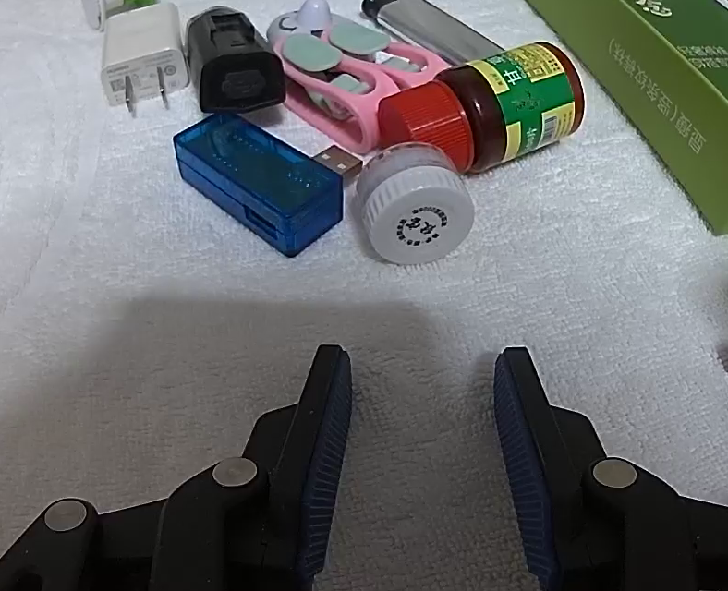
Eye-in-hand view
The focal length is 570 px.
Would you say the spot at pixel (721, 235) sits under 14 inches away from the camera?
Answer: yes
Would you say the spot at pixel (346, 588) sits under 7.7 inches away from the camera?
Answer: yes
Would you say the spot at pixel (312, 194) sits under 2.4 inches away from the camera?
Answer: no
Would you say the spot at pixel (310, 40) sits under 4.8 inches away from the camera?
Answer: no
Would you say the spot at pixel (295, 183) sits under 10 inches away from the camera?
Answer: yes
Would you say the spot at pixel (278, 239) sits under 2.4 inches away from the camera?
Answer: no
